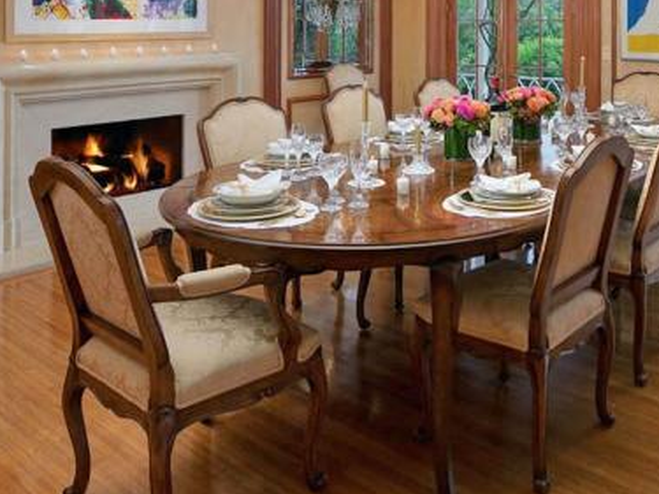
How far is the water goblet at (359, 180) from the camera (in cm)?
276.2
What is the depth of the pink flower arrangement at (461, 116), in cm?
320.7
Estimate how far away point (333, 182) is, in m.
2.684
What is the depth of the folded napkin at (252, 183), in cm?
252.4
